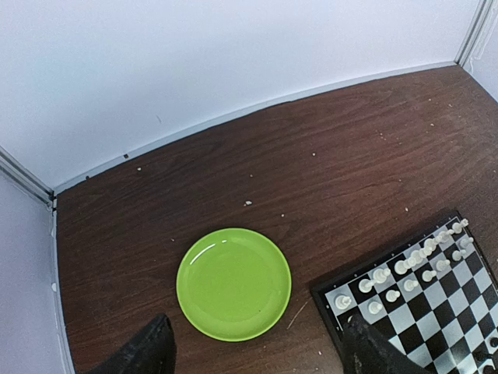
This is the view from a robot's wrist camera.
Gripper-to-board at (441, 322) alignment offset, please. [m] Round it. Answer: right 0.25 m, then down 0.18 m
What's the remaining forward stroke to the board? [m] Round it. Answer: 0.11 m
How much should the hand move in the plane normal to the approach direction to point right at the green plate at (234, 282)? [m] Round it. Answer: left 0.03 m, then down 0.16 m
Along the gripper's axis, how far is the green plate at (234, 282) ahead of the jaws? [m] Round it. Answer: 0.19 m
